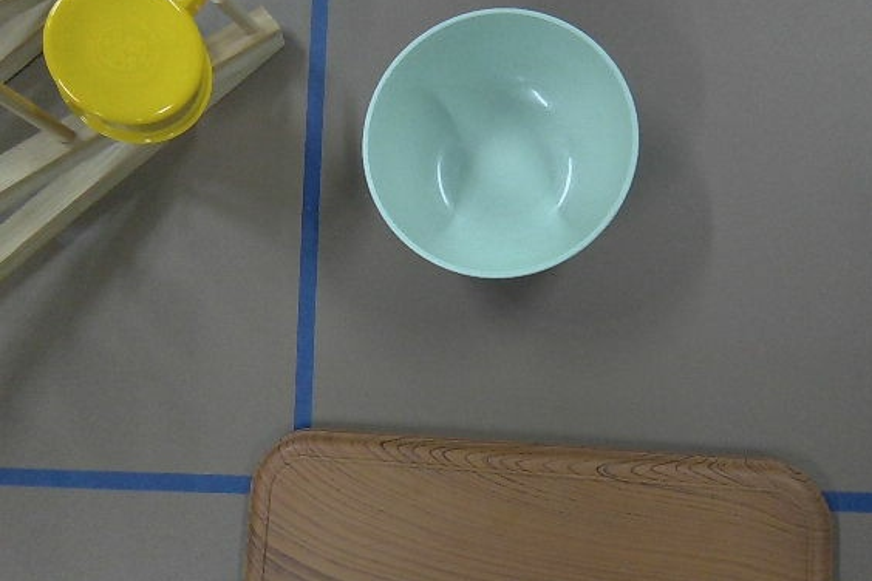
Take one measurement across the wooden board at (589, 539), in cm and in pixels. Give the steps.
Actual span ≈ 30.1 cm
Edge pixels: (249, 539), (831, 539)
Apparent span = 831 - 249 = 582 px
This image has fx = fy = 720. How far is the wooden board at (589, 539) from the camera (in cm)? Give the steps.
Distance from the camera = focal length * actual span / apparent span = 720 * 30.1 / 582 = 37.2 cm
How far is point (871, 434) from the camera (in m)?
0.368
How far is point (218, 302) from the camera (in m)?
0.416
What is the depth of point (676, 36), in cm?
40.7
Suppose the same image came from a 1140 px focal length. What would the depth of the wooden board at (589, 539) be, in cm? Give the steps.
Distance from the camera = focal length * actual span / apparent span = 1140 * 30.1 / 582 = 59.0 cm
